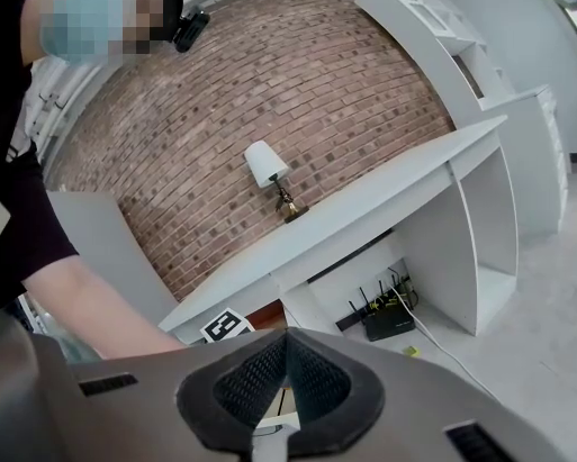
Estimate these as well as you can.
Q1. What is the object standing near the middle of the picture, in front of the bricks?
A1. A small table lamp

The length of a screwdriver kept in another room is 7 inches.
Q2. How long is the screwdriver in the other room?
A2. The screwdriver in the other room is 7 inches long.

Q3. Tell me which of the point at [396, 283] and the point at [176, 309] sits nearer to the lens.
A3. the point at [176, 309]

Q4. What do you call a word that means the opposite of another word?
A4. An antonym

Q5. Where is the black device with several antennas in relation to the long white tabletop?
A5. The black device with antennas is under the long white tabletop.

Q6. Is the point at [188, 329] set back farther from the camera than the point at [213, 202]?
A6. no

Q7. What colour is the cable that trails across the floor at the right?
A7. White

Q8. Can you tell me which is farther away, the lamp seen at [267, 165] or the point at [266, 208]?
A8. the point at [266, 208]

